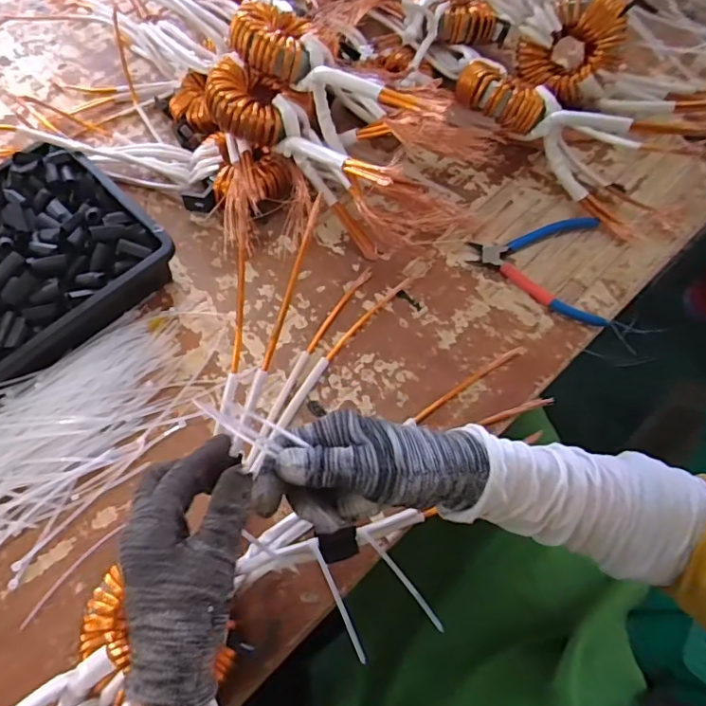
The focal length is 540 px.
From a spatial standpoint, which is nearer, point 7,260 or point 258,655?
point 258,655

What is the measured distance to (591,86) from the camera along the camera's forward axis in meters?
0.646

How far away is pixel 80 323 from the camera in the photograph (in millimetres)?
489

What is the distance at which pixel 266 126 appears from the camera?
0.539 metres

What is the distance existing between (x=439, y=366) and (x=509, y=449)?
0.177 metres

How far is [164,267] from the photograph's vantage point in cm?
55.1

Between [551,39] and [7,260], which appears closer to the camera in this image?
[7,260]

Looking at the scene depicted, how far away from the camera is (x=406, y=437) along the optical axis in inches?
13.90

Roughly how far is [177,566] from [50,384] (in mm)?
289

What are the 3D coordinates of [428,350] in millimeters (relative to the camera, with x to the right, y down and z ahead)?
(71, -5, 548)

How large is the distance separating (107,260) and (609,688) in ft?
2.071

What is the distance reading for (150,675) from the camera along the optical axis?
0.280 m

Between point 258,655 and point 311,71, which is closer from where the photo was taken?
point 258,655

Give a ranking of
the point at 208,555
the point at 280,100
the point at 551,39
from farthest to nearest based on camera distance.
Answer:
1. the point at 551,39
2. the point at 280,100
3. the point at 208,555

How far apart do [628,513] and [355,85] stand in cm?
42.7

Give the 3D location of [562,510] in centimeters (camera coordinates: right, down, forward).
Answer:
(13.4, 10.2, 38.3)

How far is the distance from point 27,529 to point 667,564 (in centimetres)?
50.0

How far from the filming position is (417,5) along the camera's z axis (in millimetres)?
643

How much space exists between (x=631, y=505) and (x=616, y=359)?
3.193 ft

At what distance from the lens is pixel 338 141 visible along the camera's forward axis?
56.4cm

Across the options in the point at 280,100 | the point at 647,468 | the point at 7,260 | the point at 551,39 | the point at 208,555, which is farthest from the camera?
the point at 551,39

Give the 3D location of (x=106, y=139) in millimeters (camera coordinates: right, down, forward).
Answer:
(-329, -283, 662)

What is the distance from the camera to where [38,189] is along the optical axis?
543 mm
